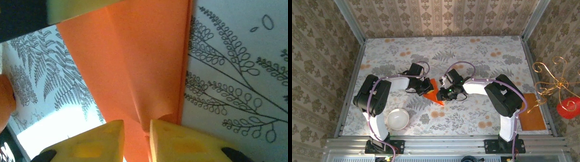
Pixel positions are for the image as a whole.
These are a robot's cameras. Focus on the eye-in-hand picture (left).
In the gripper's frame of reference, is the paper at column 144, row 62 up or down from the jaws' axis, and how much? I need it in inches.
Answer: 1.3 inches up
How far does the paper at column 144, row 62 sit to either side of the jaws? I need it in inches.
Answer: 0.1 inches to the right
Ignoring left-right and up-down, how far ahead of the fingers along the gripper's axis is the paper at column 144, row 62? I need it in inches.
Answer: roughly 0.3 inches
